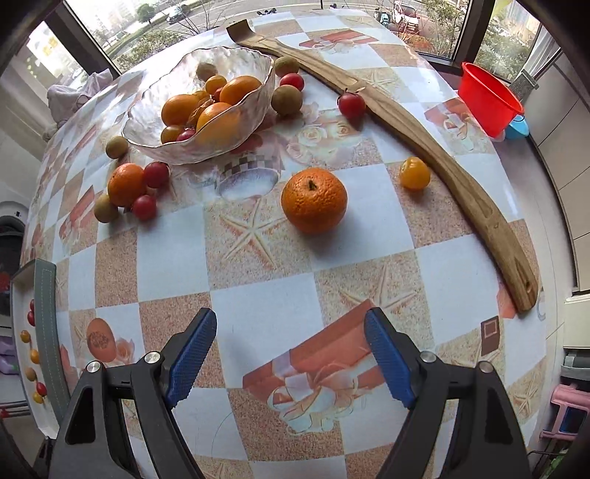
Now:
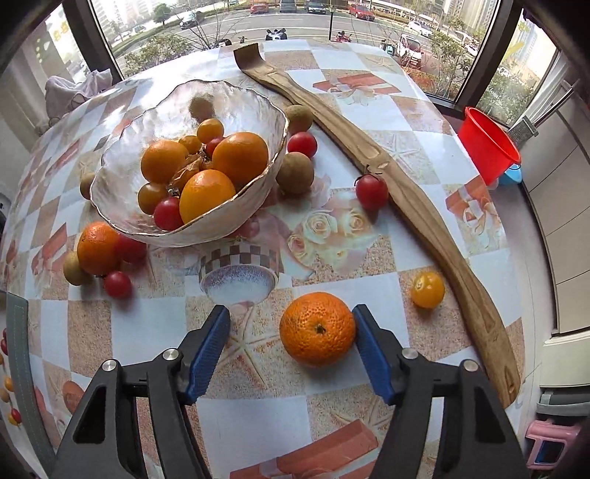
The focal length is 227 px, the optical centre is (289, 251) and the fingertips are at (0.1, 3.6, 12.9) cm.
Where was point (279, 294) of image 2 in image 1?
[282, 185]
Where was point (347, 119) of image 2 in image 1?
[328, 62]
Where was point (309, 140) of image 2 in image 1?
[296, 78]
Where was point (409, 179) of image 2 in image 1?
[386, 97]
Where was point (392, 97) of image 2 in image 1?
[370, 45]
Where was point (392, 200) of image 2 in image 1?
[370, 111]
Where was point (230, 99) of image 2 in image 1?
[229, 59]
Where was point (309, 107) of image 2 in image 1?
[296, 58]
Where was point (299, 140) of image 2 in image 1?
[288, 79]
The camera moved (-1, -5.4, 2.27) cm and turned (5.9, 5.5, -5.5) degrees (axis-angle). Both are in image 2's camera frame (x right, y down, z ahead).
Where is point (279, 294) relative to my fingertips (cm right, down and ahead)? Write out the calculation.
In image 1: (282, 185)
Lens distortion: small
Corrected for the turn = (282, 185) rotated by (-5.9, -5.5, 5.5) degrees = (266, 208)
Shift in y = 208 - 294 = -86 px
Pixels from centre = 208 - 251 = -43 px
Depth = (focal length × move down - pixels from centre × move ahead) / shift = (227 × (-5.4) - (-43) × 2.27) / (-86) = (-1225.8 - (-97.61)) / (-86) = -1128.19 / (-86) = 13.1 cm
Right of the camera = (x - centre x) × depth / focal length = (279 - 289) × 13.1 / 227 = -0.6 cm
Down from the camera = (y - centre y) × depth / focal length = (294 - 251) × 13.1 / 227 = 2.5 cm
Offset = (right, down, depth) - fingertips = (-0.6, 2.5, 13.1) - (0.1, 3.6, 12.9) = (-0.7, -1.1, 0.2) cm
Would the fingertips close on that exact spot? maybe
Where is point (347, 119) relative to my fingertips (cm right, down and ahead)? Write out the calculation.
In image 1: (328, 62)
Lens distortion: too large to triangulate
Depth ≈ 16.2 cm
Right of the camera ≈ 4.8 cm
Down from the camera ≈ -11.0 cm
Offset = (right, down, depth) - fingertips = (4.8, -11.0, 16.2) - (0.1, 3.6, 12.9) = (4.7, -14.6, 3.3) cm
Would the fingertips close on that exact spot? no
